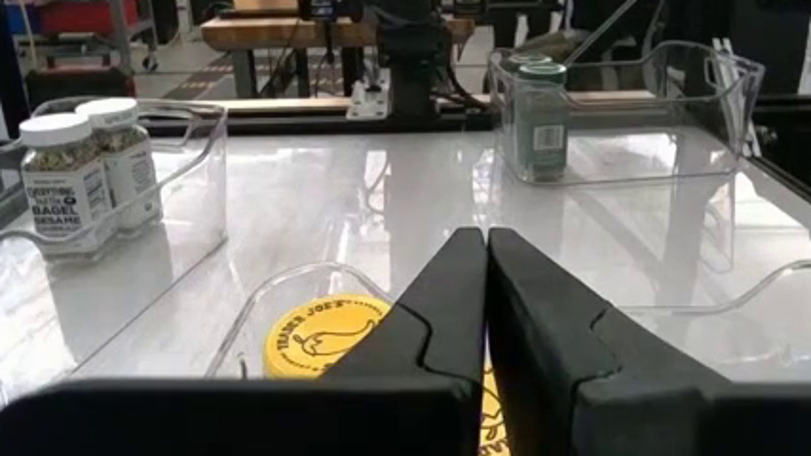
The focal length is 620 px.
Let me know the length of the white-lidded spice jar at (63,175).
11.1 centimeters, roughly.
Tell me how far it is between the white-lidded spice jar at (63,175) and the lid at (59,128).
I'd say 3.5 centimeters.
